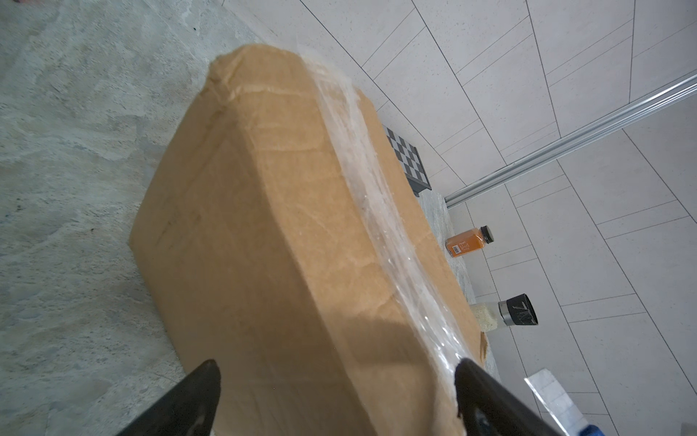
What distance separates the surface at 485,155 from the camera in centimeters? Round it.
Maybe 72 cm.
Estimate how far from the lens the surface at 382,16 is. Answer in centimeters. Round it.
That's 41 cm.
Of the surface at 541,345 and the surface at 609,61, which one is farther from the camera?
The surface at 541,345 is the more distant one.
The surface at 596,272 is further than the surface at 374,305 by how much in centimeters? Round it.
Around 50 cm, I think.
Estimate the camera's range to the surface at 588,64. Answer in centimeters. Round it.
I'd say 50 cm.
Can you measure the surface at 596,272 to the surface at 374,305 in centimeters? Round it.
Roughly 79 cm.
